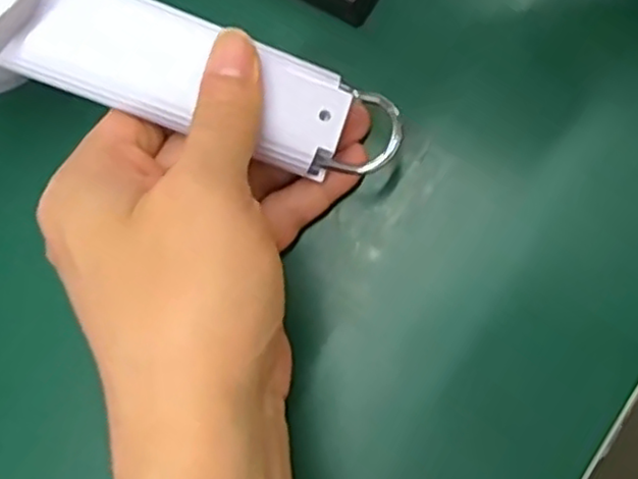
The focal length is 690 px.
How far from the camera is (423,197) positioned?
283mm

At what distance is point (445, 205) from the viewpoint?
0.932 feet

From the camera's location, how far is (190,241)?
0.201 metres

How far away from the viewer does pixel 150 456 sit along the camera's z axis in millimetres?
203

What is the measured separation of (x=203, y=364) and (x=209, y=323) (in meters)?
0.011

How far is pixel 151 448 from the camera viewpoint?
203 millimetres

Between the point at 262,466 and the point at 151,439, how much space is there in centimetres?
3.6

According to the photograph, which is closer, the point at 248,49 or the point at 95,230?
the point at 95,230

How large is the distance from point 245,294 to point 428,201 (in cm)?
10.7

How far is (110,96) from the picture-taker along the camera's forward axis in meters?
0.245

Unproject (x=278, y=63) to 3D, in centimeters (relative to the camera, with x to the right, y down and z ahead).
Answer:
(-1.4, -6.4, 24.7)

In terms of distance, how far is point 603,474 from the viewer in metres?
0.402

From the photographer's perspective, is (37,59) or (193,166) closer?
(193,166)

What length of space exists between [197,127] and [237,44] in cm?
3.7

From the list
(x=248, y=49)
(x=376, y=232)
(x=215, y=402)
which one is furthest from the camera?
(x=376, y=232)

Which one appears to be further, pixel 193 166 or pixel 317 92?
pixel 317 92

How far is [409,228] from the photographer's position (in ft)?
0.925

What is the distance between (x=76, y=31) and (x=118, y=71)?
1.9 cm

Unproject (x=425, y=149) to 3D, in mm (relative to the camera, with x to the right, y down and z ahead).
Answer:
(45, -38, 285)

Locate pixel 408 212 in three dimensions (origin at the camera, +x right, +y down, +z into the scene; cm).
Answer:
(3.7, -1.2, 28.2)

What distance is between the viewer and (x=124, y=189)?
0.214 m

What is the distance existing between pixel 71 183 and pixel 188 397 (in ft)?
0.244

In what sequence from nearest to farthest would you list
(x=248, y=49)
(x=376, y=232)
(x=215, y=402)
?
1. (x=215, y=402)
2. (x=248, y=49)
3. (x=376, y=232)
